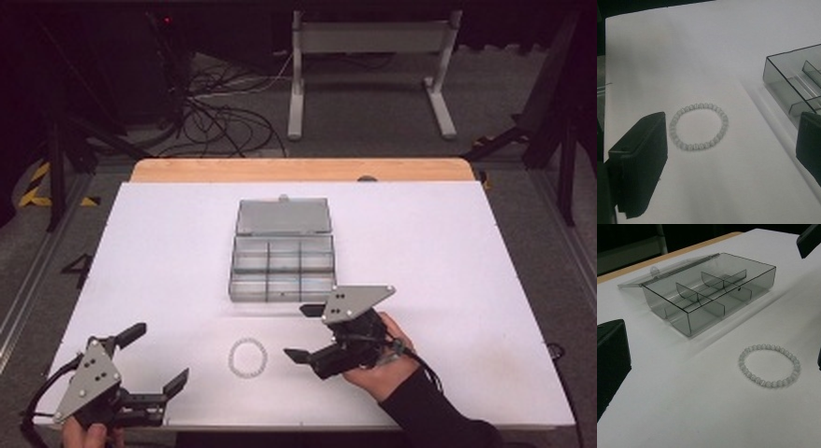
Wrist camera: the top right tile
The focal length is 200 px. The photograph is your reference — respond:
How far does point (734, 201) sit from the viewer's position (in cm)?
17.7

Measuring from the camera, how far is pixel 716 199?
17.9 centimetres

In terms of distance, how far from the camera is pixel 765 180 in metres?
0.188

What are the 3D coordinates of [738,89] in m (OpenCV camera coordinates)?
(0.039, -0.030, 0.267)

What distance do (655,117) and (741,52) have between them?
26.1 centimetres

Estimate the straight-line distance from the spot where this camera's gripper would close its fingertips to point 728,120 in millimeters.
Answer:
123

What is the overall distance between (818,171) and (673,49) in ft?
0.965

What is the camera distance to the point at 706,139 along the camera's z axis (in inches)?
8.61

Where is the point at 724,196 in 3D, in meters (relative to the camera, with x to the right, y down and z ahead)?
(0.014, 0.075, 0.180)

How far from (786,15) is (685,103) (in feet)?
0.959

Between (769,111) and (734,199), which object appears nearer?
(734,199)

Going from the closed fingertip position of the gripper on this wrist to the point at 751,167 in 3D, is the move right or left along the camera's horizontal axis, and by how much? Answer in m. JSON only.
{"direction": "right", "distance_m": 0.032}

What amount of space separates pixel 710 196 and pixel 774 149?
8.1cm

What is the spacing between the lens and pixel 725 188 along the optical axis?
0.185 m

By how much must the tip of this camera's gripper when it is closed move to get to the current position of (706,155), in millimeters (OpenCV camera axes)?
(-12, 38, 94)

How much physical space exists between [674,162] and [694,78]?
0.126 metres

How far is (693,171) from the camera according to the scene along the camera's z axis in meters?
0.196

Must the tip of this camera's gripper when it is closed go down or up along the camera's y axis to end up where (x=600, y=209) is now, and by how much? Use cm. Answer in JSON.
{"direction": "down", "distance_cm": 1.7}

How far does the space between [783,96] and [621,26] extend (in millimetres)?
323

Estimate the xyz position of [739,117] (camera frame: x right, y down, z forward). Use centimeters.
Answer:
(3.6, 0.6, 23.7)

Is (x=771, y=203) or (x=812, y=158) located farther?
(x=771, y=203)

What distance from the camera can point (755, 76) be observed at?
0.284 m

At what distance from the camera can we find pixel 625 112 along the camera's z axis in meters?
0.246

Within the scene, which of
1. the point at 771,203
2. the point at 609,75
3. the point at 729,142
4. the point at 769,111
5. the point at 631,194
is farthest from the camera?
the point at 609,75

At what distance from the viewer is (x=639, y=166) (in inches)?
2.64

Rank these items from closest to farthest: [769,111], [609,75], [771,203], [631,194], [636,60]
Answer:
[631,194] → [771,203] → [769,111] → [609,75] → [636,60]

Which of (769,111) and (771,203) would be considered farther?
(769,111)
